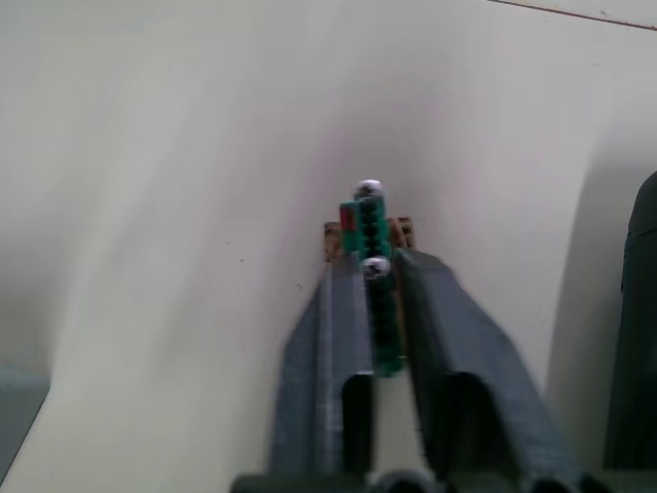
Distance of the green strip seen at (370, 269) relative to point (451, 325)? Approx. 33mm
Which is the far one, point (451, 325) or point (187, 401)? Point (187, 401)
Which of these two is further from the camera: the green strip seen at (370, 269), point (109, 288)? Point (109, 288)
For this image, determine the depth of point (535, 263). Approx. 105mm
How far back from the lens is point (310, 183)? Approx. 121mm
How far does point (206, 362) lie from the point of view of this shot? Approx. 107mm
